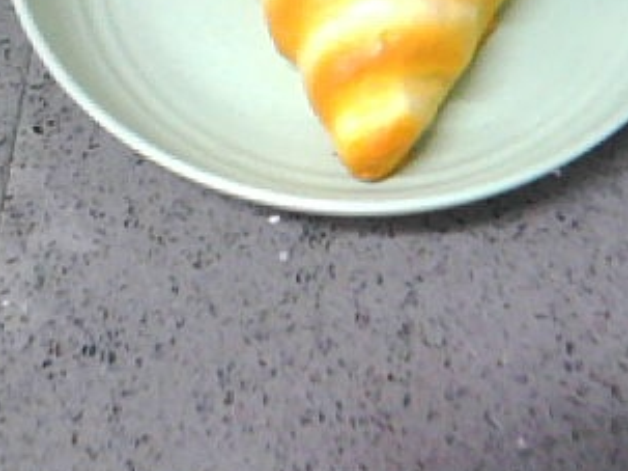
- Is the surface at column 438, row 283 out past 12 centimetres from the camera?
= yes
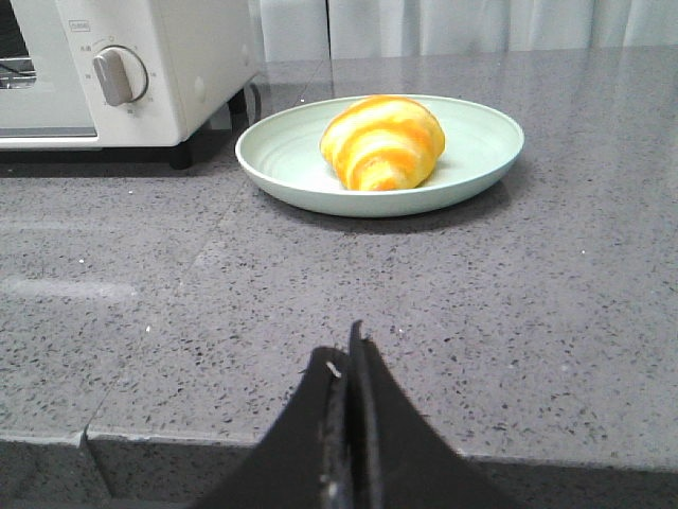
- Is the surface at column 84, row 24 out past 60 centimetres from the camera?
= no
